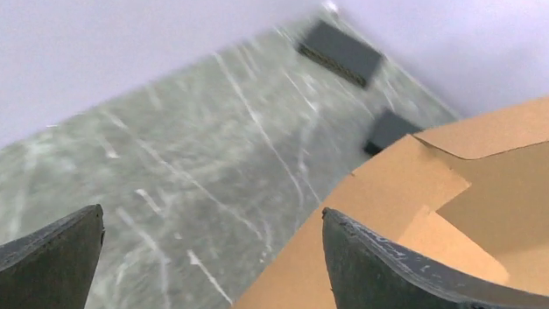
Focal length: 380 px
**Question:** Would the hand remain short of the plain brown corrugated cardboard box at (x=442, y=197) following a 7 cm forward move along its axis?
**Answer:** No

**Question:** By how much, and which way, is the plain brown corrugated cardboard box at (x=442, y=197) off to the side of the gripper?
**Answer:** Estimate: 0.138 m right.

